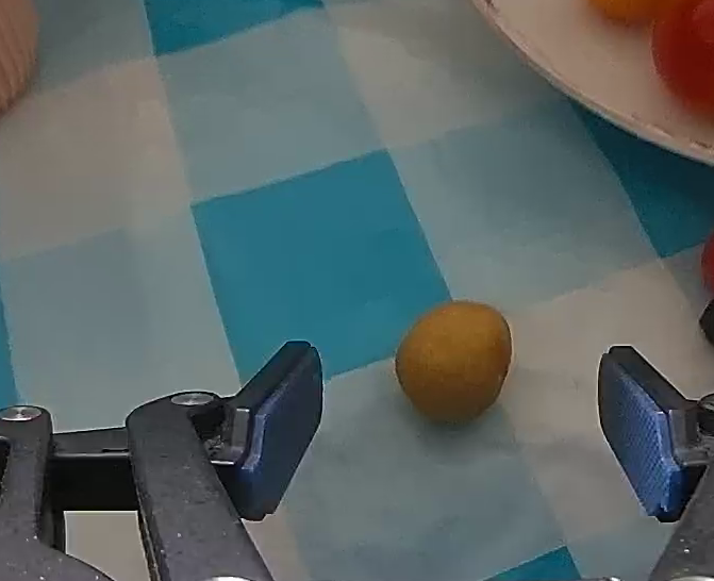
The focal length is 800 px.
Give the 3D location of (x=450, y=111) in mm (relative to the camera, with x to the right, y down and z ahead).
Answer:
(27, -51, 223)

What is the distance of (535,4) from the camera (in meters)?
0.224

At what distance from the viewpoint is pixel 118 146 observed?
0.220 metres

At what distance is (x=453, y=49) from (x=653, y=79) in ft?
0.201

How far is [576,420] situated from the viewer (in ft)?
0.600

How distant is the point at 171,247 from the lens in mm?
206

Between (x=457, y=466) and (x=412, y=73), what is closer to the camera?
(x=457, y=466)

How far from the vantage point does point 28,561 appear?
0.066 metres

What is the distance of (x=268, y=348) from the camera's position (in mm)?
194

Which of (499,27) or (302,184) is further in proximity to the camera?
(302,184)

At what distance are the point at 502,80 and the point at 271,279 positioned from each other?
0.298ft

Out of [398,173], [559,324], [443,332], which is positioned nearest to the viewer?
[443,332]

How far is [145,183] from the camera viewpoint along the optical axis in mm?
215

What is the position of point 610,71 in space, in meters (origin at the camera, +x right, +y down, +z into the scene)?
(0.072, -0.062, 0.214)

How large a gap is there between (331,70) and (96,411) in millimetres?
119

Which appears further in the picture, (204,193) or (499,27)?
(204,193)

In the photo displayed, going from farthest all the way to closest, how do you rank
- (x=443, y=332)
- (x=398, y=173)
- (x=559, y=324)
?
(x=398, y=173) → (x=559, y=324) → (x=443, y=332)

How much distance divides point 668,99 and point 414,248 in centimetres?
8.4

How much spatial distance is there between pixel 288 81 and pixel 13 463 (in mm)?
164

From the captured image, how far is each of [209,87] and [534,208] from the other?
4.00 inches

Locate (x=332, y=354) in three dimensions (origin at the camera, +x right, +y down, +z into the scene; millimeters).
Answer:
(-6, 16, 193)

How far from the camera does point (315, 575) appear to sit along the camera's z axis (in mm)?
170

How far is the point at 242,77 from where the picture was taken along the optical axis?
23.0 centimetres
